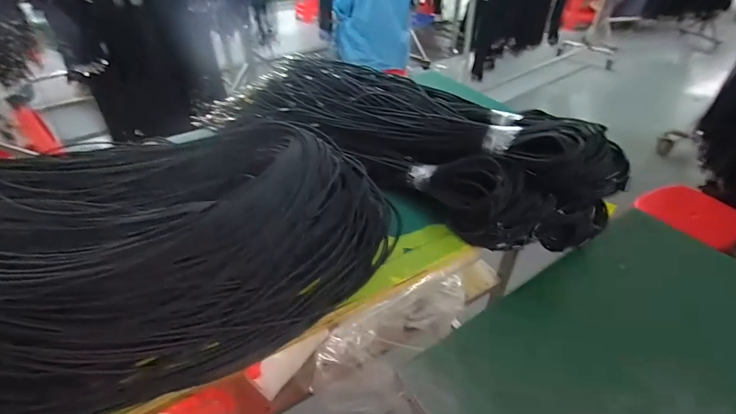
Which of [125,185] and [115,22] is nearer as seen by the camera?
[125,185]

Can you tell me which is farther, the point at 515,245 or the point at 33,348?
the point at 515,245

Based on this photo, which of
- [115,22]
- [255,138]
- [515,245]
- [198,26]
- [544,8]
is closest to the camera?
[515,245]

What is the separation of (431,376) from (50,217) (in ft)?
1.791

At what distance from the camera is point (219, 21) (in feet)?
5.845

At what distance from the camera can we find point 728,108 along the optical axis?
1.347 meters

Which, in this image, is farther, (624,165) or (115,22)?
(115,22)

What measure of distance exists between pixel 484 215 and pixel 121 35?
68.07 inches

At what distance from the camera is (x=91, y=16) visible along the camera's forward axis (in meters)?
1.457

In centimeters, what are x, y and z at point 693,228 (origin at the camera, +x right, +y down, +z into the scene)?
(94.7, 6.1, 107.6)

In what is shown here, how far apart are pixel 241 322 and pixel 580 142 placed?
1.492 ft

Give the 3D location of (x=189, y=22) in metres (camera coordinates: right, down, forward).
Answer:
(-0.811, -0.840, 1.684)

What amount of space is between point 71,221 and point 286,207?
0.314 meters

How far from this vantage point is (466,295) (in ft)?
2.912

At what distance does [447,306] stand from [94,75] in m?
1.660

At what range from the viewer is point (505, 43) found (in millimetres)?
2434

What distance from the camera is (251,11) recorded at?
2.296m

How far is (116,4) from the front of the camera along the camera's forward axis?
1491 mm

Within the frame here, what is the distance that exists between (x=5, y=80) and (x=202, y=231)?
1.693 m

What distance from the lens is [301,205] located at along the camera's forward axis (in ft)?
1.445

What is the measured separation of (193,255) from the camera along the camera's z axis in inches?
16.90

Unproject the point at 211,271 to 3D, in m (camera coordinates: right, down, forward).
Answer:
(-0.183, 0.075, 0.431)

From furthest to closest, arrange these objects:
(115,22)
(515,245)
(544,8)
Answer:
(544,8)
(115,22)
(515,245)
